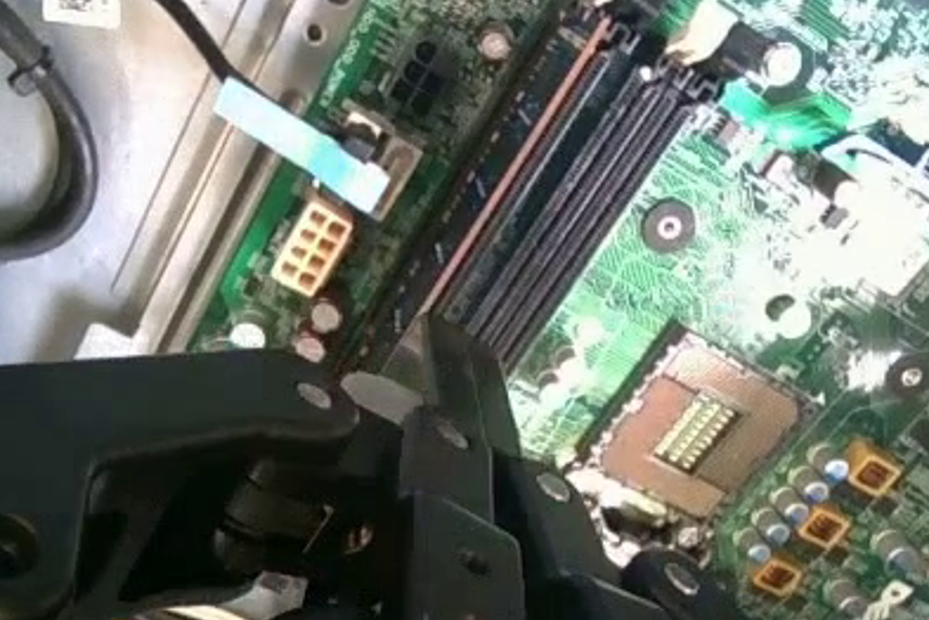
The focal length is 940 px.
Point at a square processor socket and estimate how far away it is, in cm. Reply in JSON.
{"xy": [693, 434], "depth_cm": 23.1}
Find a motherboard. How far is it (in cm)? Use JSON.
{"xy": [769, 133], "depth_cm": 19.7}
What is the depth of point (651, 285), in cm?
21.3
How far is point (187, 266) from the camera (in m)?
0.22
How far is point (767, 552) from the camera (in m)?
0.24
